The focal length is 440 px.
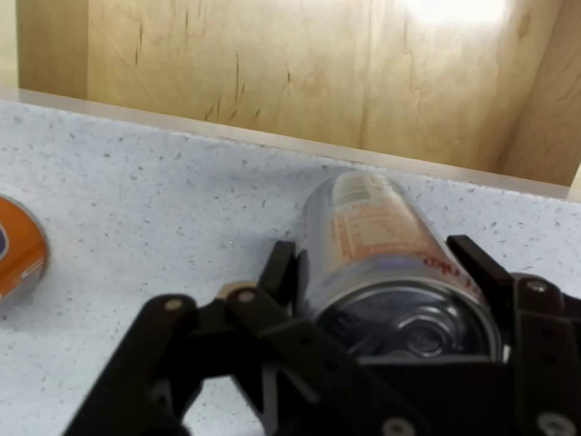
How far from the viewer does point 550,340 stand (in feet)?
0.30

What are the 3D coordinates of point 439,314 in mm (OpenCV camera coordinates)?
(41, 27, 123)

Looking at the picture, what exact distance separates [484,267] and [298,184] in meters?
0.10

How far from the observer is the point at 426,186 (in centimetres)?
21.2

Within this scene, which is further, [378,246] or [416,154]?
[416,154]

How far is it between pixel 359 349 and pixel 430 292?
0.084ft

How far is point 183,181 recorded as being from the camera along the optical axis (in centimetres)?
21.4

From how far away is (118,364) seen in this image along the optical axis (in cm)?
9.3

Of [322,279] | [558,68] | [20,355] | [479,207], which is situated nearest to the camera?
[322,279]

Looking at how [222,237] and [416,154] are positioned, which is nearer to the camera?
[222,237]

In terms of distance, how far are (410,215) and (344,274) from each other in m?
0.05

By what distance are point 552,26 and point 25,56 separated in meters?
0.36

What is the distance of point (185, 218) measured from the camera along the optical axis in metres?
0.22

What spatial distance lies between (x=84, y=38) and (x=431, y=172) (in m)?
0.28

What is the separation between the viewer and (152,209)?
0.722ft

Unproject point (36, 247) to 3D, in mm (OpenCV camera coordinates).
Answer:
(-125, 15, 216)

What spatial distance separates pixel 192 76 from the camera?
34.5 cm

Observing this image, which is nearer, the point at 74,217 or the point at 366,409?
the point at 366,409

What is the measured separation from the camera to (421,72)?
13.35 inches

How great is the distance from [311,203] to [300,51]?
0.19 metres

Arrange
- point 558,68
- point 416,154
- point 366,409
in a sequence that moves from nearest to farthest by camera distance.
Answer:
point 366,409 → point 558,68 → point 416,154

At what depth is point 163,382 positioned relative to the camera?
3.78 inches

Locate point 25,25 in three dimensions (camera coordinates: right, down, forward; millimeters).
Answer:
(-156, -114, 259)
